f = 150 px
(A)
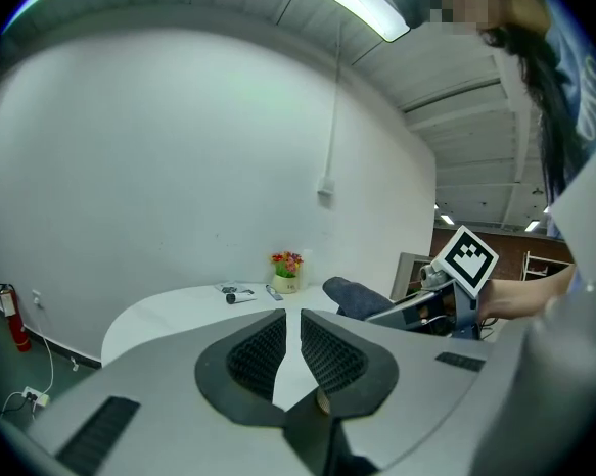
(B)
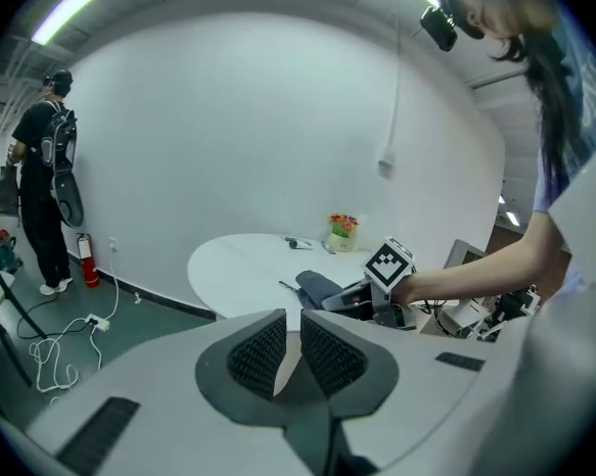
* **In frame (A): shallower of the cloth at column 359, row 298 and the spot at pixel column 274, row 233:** cloth at column 359, row 298
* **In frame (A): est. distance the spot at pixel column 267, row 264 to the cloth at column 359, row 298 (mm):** 610
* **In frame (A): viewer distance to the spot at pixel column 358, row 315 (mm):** 202
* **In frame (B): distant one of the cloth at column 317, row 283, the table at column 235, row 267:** table
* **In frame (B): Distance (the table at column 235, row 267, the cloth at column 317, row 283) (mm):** 241
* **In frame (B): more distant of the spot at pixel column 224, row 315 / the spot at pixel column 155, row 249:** spot at pixel column 155, row 249
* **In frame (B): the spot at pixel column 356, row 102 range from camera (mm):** 677
